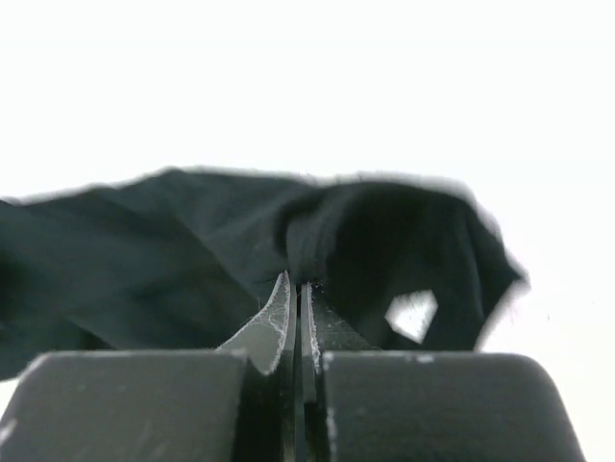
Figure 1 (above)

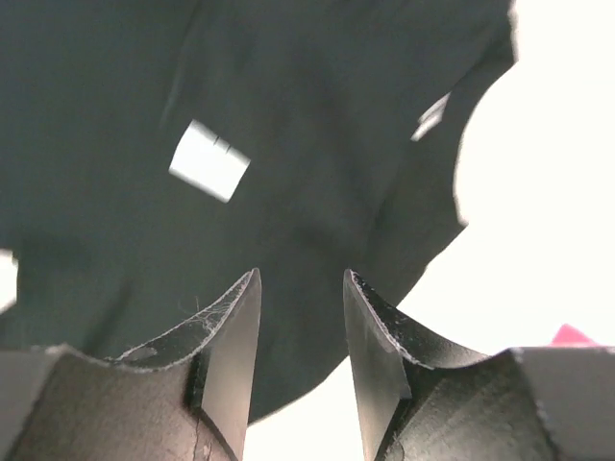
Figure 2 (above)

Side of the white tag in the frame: left.
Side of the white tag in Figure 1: right.
